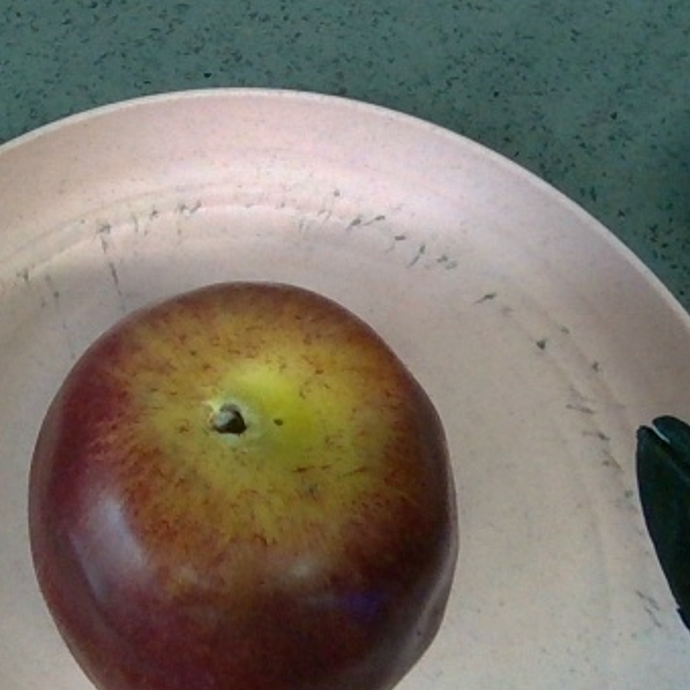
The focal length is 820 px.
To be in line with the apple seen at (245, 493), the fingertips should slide 0.7 cm to the left.
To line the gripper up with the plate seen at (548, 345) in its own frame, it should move 7.2 cm to the right and 5.1 cm down.
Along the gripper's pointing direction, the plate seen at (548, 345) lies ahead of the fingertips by 9.3 cm.
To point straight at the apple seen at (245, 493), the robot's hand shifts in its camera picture down.
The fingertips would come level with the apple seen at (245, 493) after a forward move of 0.6 cm.
